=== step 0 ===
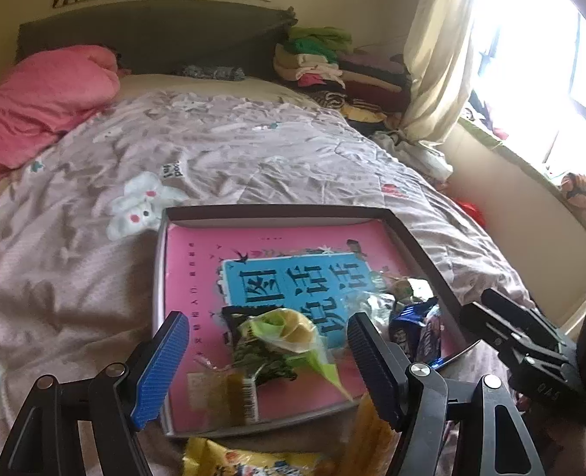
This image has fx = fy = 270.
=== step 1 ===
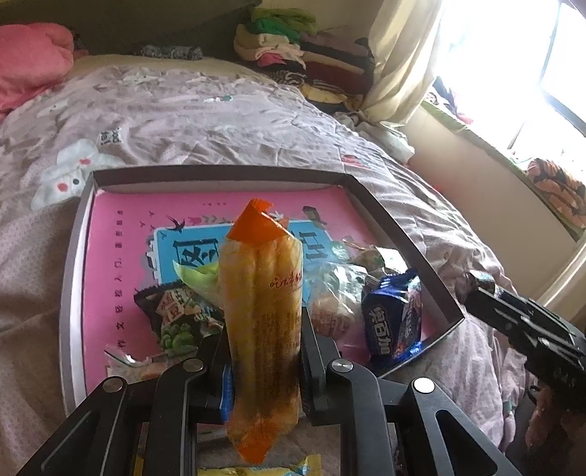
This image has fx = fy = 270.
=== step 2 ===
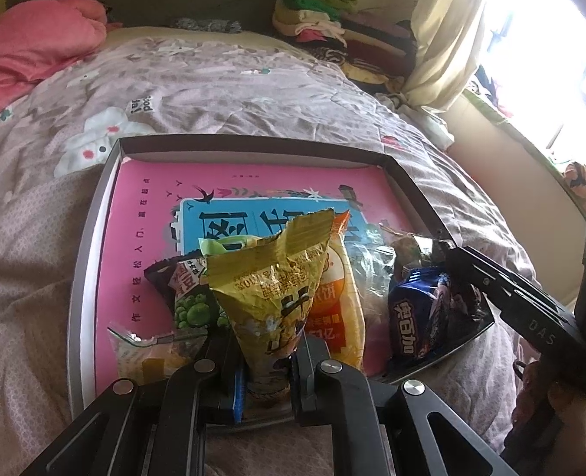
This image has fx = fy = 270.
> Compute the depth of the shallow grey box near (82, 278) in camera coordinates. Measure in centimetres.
Estimated at 11.7 cm.
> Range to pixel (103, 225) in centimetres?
Roughly 15.9 cm.
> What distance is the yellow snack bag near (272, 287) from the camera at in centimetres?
It's 6.4 cm away.
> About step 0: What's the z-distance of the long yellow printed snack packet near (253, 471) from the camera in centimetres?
The camera is 11.2 cm from the long yellow printed snack packet near (253, 471).
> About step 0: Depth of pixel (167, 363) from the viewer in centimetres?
That's 8.3 cm.
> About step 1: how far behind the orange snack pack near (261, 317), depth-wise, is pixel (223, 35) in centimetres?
135.5 cm.
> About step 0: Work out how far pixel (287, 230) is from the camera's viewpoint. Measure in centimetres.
That's 32.5 cm.
